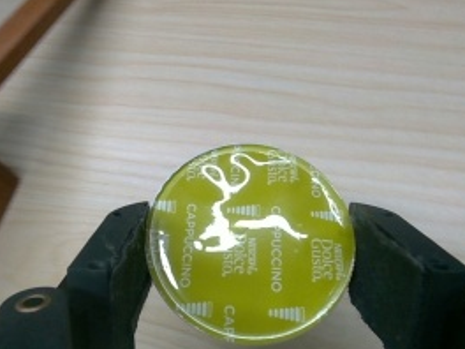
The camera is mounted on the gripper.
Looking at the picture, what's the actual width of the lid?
4.6cm.
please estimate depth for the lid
8.2cm.
